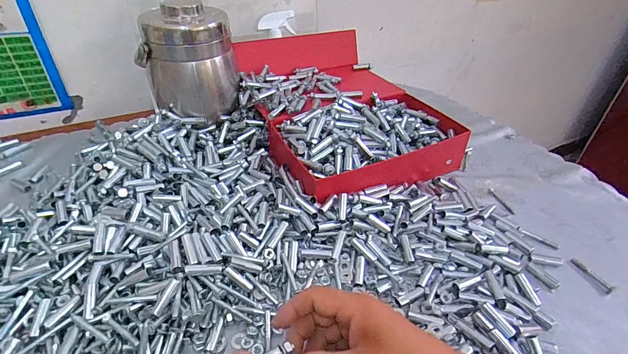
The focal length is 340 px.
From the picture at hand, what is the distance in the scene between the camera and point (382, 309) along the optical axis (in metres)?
0.282

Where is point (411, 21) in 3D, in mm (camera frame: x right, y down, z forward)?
(289, -461, 1001)

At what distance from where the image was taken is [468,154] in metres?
0.642

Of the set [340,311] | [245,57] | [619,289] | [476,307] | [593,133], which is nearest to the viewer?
[340,311]

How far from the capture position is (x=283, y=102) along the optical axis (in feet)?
2.003

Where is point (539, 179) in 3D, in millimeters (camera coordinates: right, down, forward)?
(392, 5, 589)

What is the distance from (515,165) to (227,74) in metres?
0.556

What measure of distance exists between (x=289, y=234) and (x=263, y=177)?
0.377 feet

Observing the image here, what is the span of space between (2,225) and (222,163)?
0.297 meters

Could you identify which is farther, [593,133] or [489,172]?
[593,133]

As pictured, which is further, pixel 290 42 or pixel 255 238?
pixel 290 42

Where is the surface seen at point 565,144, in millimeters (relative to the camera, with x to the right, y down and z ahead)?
(1388, -182, 1871)

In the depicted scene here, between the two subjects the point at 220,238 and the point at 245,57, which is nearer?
the point at 220,238

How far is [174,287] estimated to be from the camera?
1.195ft

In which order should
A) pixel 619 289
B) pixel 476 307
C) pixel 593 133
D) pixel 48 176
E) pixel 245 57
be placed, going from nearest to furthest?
pixel 476 307 → pixel 619 289 → pixel 48 176 → pixel 245 57 → pixel 593 133

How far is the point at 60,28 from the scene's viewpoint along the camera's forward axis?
0.622 metres

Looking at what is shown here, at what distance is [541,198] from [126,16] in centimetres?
81.5

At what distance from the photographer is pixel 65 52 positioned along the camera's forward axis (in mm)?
650

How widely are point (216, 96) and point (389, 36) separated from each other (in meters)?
0.620

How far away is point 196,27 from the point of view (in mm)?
568

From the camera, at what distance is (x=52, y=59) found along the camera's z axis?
64.1 cm

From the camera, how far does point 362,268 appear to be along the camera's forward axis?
42.3 centimetres

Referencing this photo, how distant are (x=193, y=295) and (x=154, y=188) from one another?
0.677ft
